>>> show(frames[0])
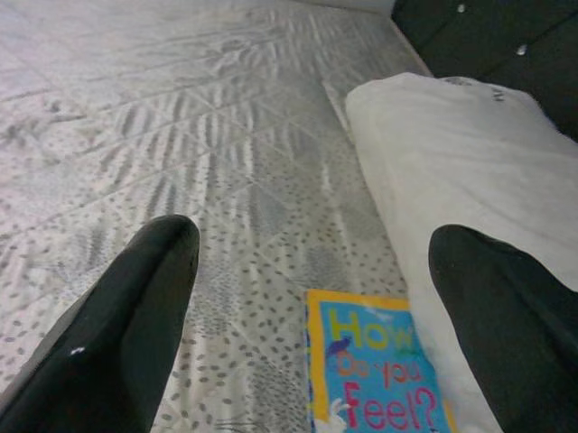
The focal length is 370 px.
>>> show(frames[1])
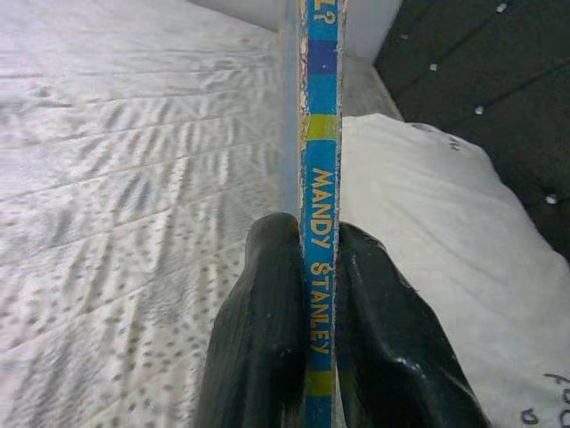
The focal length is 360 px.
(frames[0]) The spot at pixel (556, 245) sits 15 inches from the camera.
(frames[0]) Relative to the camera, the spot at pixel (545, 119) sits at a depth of 23 inches.
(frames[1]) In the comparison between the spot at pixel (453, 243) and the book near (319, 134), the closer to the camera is the book near (319, 134).
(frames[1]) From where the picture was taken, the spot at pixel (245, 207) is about 24 inches away.
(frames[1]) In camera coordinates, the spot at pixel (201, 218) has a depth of 22 inches.
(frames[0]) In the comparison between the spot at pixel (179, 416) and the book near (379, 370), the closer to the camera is the spot at pixel (179, 416).
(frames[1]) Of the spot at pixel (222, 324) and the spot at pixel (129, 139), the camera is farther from the spot at pixel (129, 139).
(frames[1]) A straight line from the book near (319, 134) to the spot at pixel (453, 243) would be 17 inches long.
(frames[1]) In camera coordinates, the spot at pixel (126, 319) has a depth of 16 inches.
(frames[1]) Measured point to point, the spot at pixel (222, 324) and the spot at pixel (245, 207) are 22 inches apart.
